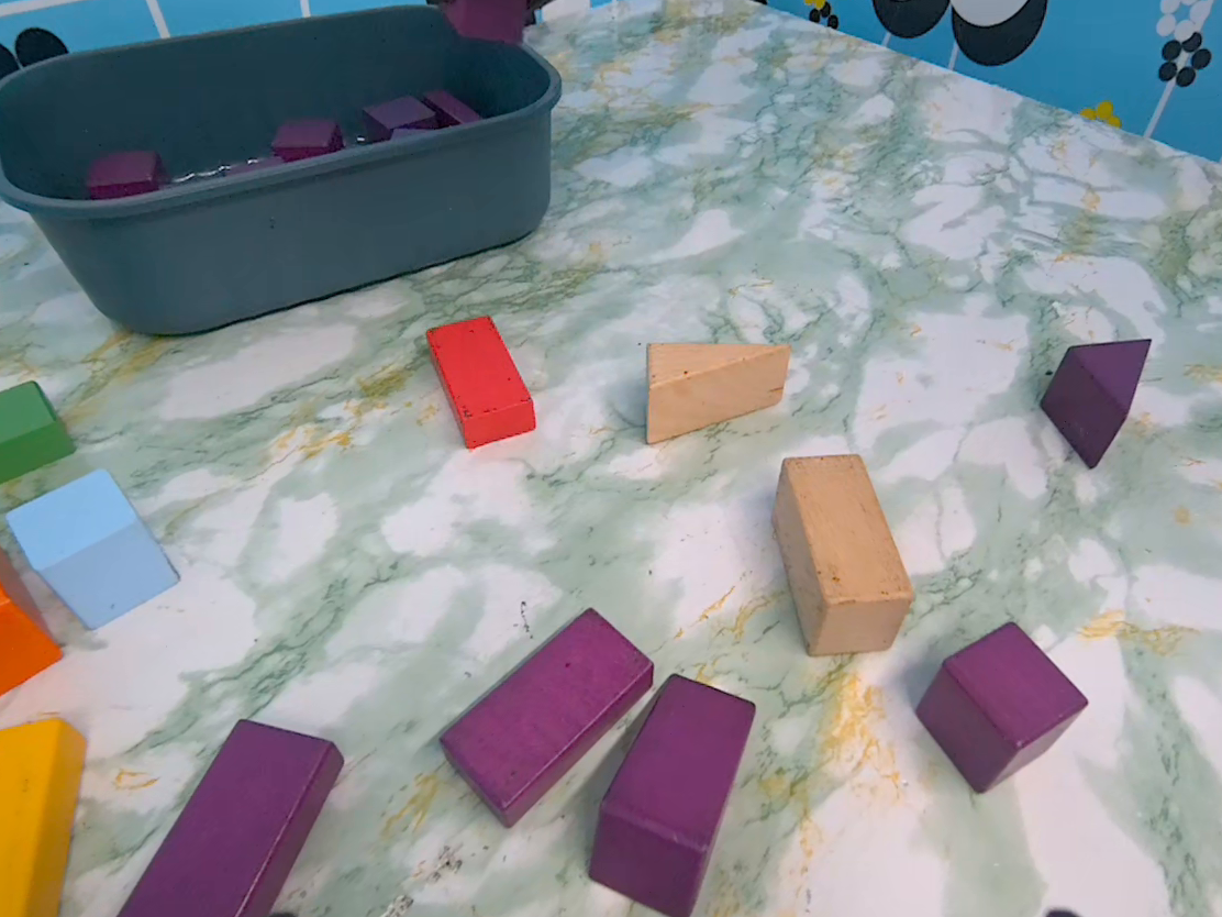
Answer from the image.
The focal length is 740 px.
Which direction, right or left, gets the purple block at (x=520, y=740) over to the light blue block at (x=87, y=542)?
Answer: left
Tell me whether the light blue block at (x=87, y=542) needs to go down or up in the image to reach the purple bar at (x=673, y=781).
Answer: down
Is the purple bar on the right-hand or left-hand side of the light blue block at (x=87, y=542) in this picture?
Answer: right
